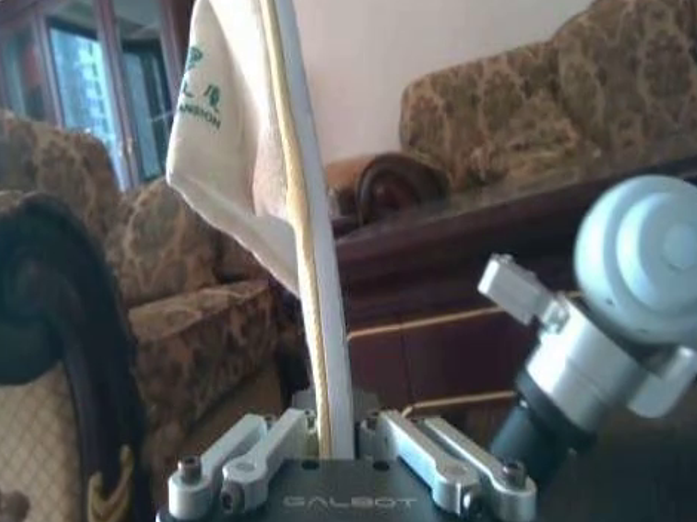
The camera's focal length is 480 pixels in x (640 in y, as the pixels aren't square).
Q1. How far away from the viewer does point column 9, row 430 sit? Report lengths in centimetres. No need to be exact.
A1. ~75cm

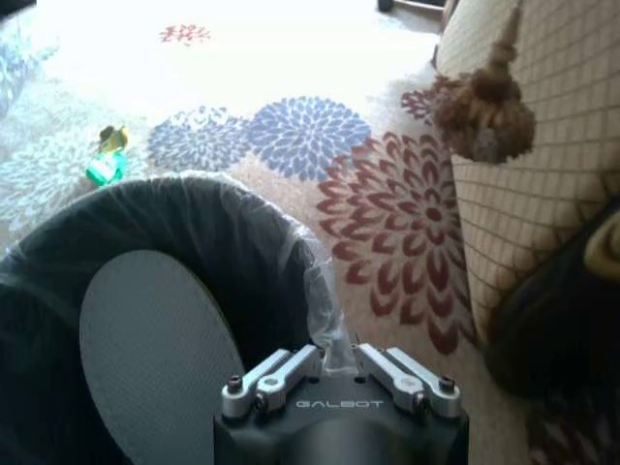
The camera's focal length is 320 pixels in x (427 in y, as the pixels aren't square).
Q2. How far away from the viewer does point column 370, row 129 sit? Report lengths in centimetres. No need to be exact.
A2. ~95cm

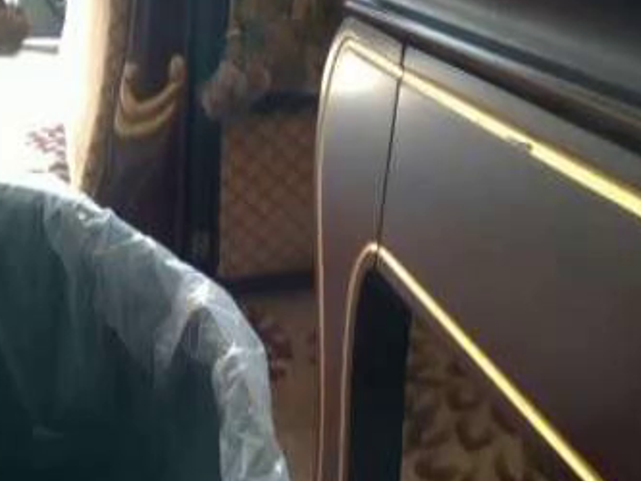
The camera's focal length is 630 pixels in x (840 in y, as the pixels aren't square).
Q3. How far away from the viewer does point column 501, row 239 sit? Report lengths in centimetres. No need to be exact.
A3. ~36cm

